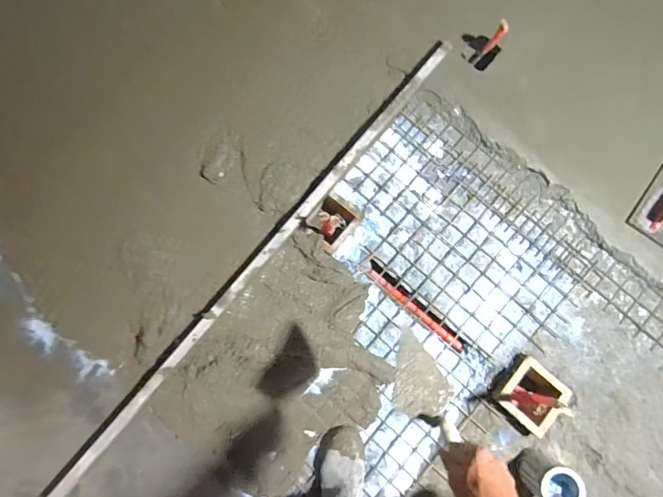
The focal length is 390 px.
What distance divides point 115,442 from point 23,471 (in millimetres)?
250

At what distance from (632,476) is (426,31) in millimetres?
1441

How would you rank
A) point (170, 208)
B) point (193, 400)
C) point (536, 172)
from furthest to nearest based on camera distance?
point (170, 208) > point (536, 172) > point (193, 400)

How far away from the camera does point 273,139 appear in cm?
116.3

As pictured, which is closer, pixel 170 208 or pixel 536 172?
pixel 536 172

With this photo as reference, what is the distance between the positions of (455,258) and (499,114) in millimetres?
449

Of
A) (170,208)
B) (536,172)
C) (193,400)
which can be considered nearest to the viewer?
(193,400)

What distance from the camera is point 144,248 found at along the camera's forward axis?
3.622 ft

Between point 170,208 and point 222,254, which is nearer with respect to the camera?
point 222,254

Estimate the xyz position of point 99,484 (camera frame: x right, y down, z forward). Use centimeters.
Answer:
(-60.5, 61.5, 102.1)

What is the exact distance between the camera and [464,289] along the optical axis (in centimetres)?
113.5

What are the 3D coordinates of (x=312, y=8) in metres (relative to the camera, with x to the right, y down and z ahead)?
(-0.058, -0.752, 1.228)

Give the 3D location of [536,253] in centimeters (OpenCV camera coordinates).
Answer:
(59.7, 1.5, 113.8)

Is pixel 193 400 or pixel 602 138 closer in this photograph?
pixel 193 400

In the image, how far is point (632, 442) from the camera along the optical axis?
108.5 cm

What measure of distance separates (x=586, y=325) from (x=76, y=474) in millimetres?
1424

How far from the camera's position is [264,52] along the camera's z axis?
1.277 meters

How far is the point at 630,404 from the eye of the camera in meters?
1.090

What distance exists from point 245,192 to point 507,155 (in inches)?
30.85

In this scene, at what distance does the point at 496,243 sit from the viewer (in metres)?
1.146

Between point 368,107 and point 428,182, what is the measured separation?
0.291 metres

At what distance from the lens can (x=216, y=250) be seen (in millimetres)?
1122

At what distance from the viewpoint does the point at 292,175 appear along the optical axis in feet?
3.735
